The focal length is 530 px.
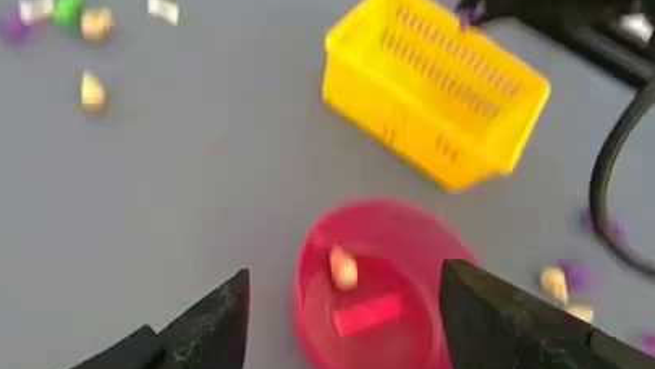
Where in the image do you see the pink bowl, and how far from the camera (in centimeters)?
[385,300], 33.4 centimeters

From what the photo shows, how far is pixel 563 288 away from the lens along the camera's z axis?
0.38 meters

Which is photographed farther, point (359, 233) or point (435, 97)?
point (435, 97)

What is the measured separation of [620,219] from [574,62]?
18.5 cm

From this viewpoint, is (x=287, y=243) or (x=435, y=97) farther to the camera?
(x=435, y=97)

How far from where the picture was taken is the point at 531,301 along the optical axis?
0.08 meters

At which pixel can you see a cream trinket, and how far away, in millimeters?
[342,269], 320 millimeters

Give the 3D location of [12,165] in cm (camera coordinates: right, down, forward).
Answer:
(-18.8, -1.1, 29.6)

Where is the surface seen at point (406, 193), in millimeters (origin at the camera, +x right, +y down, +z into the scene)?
(57, 7, 389)

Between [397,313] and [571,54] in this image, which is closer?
[397,313]

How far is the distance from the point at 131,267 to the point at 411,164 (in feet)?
0.72

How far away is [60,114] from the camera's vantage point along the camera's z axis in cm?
32.5

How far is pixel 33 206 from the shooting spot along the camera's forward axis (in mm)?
288

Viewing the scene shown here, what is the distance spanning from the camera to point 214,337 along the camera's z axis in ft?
0.24

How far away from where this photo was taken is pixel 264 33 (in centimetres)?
42.6

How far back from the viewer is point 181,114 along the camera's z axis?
1.173 ft

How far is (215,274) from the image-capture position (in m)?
0.31

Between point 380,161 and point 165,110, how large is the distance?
0.16 meters

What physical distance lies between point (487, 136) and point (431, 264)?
0.15m
